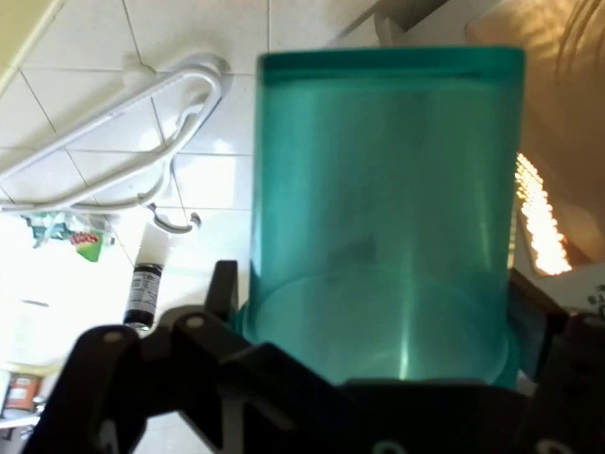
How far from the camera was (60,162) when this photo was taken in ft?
1.633

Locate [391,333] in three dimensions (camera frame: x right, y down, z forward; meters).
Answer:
(0.025, 0.031, 0.136)

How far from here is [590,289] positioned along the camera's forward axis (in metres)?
0.200

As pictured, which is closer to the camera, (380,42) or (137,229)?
(380,42)

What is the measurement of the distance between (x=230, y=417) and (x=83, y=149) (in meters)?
0.458

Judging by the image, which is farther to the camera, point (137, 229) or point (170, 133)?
point (137, 229)

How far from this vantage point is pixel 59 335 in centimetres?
102.4

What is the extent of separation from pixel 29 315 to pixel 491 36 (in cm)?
96.5

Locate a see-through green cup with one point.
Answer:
(387, 208)

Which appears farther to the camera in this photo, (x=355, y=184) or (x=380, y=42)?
(x=380, y=42)

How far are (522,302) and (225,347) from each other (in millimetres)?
89

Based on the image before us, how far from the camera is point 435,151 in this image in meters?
0.128

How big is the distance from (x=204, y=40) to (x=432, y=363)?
0.322 m

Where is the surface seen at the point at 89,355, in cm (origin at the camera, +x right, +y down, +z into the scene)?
(-4.6, 2.8, 9.8)

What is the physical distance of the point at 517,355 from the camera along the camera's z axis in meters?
0.140

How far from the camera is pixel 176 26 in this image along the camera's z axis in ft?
1.177

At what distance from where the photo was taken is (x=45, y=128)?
1.482 ft

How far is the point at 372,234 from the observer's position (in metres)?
0.132
